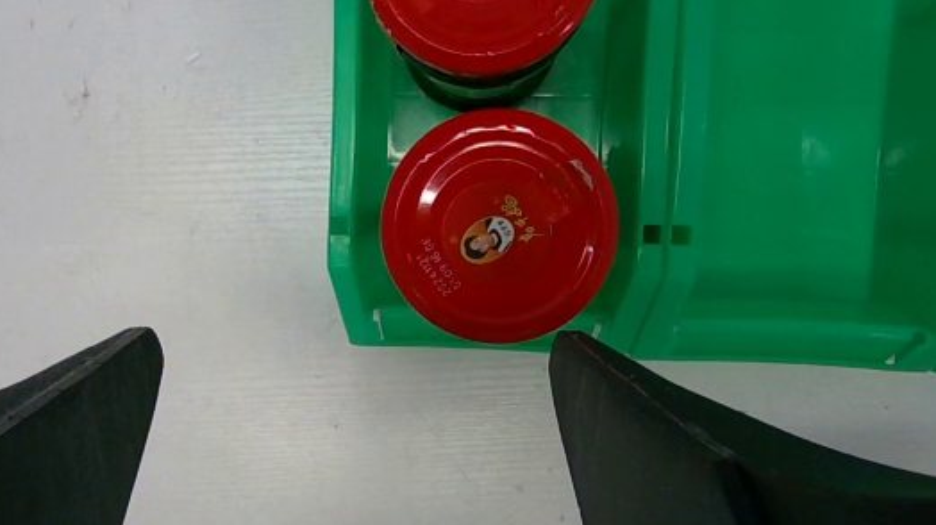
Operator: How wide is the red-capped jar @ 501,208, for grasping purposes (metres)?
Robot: 0.065 m
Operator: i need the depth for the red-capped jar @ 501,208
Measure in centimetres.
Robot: 19.2 cm
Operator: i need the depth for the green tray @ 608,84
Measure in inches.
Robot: 11.7 in
